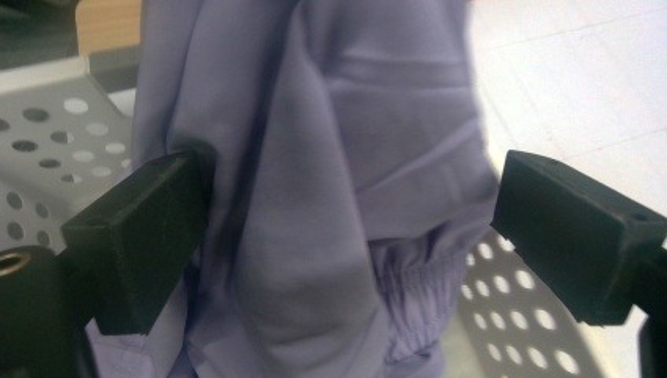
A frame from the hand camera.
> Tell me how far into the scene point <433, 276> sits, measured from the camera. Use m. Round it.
~0.12 meters
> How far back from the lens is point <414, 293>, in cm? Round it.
~12 centimeters
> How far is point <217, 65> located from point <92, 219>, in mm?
~44 millimeters
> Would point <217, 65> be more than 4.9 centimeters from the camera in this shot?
yes
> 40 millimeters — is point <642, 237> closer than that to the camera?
no
